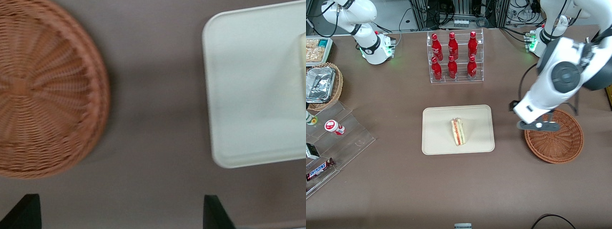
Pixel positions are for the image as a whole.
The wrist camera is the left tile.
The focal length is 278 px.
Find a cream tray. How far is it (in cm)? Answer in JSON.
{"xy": [251, 107], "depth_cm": 46.6}
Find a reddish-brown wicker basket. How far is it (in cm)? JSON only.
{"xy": [7, 78], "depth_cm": 44.5}
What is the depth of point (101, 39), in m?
0.433
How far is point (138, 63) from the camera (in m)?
0.445
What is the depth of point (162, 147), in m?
0.494
